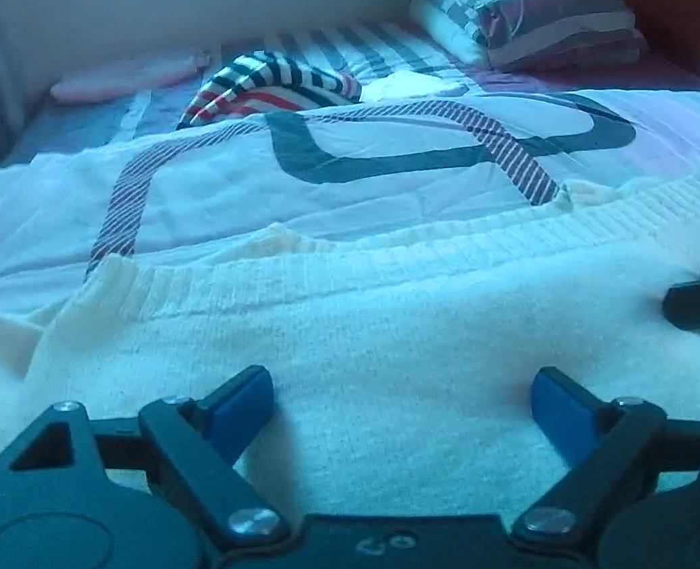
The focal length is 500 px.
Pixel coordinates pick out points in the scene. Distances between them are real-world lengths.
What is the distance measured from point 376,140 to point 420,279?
138 mm

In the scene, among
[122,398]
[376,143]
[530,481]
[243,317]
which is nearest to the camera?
[530,481]

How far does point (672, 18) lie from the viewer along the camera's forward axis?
3.691 ft

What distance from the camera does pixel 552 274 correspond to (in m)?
0.20

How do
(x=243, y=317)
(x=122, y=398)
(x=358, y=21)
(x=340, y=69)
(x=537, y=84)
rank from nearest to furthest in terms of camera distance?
(x=122, y=398)
(x=243, y=317)
(x=537, y=84)
(x=340, y=69)
(x=358, y=21)

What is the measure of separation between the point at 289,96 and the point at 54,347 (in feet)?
2.12

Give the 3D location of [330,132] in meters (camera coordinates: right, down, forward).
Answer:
(-0.014, -0.101, 0.324)

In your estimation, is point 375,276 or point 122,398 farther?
point 375,276

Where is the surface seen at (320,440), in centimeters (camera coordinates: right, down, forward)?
(-1.0, 4.7, 14.7)

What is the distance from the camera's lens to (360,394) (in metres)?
0.16

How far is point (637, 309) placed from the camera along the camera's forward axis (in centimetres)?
17.8

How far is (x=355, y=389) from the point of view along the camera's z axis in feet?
0.53

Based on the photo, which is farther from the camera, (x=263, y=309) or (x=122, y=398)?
(x=263, y=309)

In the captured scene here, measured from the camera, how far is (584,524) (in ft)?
0.19

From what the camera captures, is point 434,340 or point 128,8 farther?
point 128,8

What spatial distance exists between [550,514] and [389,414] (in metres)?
0.09

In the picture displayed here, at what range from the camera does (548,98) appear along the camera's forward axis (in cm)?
36.1

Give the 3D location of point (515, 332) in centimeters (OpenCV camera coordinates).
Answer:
(5.9, 1.7, 17.3)

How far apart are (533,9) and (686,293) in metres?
1.23

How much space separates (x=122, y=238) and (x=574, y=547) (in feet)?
0.84

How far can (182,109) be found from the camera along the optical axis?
45.02 inches

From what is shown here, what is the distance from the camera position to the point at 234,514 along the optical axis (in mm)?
65

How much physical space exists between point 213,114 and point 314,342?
0.67m
